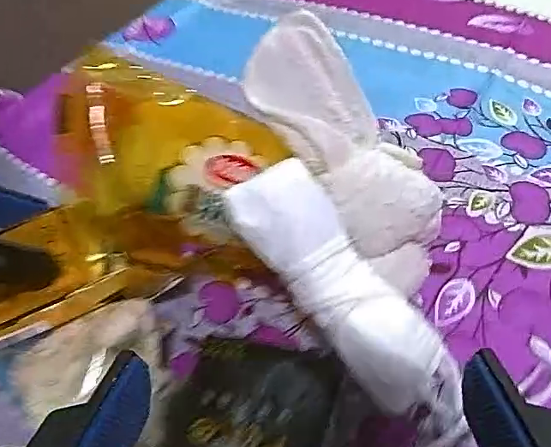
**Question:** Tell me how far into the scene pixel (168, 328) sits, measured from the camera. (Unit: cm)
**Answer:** Pixel (168, 328) sits about 20.1 cm away.

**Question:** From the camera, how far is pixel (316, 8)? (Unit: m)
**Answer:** The depth is 0.387 m.

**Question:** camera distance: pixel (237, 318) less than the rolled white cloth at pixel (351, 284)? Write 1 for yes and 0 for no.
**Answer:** 0

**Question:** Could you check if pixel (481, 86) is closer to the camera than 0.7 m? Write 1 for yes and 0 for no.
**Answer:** 1

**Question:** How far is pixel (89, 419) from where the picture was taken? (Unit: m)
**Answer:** 0.087 m.

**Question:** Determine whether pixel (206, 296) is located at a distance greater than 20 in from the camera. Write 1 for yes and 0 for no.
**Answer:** 0

